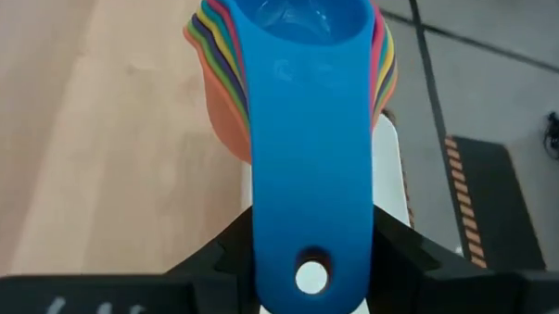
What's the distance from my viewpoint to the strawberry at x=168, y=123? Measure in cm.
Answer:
not found
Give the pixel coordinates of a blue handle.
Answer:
x=309, y=202
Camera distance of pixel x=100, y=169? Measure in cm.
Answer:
26.5 centimeters
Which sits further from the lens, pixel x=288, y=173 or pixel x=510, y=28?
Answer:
pixel x=510, y=28
